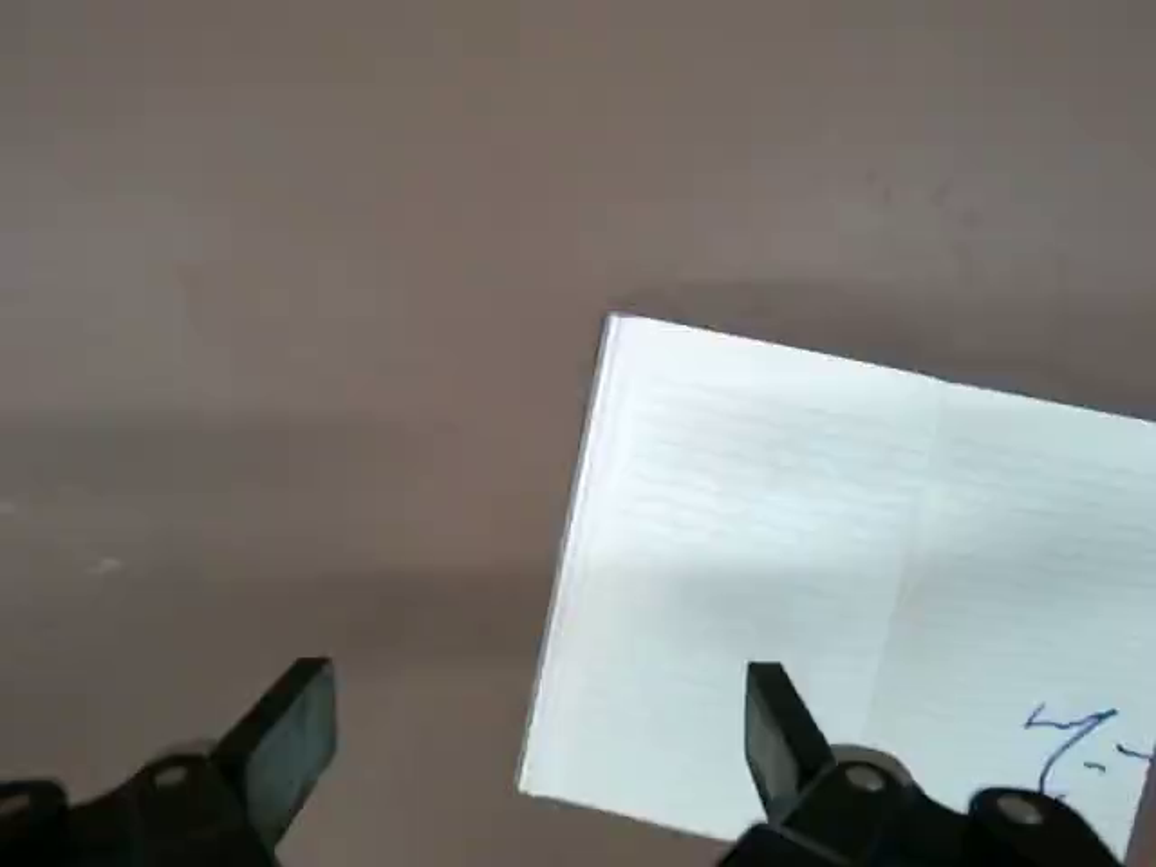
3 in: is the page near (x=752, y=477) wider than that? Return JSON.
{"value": true}
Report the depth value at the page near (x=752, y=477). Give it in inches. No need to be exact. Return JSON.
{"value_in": 11}
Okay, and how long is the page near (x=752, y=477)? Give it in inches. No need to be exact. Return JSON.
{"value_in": 8}
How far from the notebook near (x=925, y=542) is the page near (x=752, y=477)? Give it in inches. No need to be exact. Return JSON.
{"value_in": 3}
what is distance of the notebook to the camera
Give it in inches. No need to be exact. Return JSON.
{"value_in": 12}
